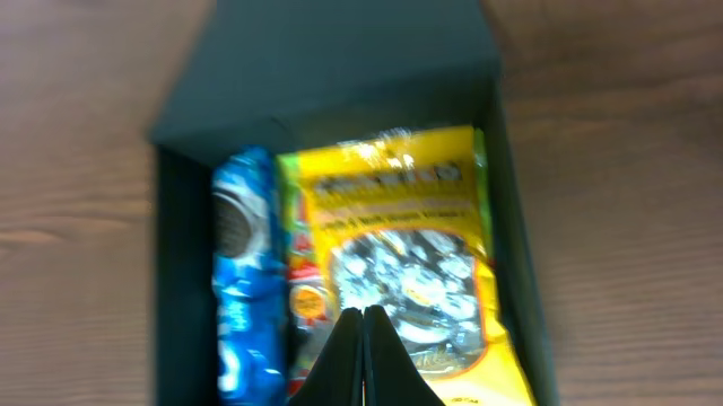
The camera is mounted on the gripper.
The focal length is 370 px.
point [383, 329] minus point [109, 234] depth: -0.220 m
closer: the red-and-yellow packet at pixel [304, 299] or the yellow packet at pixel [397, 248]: The yellow packet
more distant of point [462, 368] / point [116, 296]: Point [116, 296]
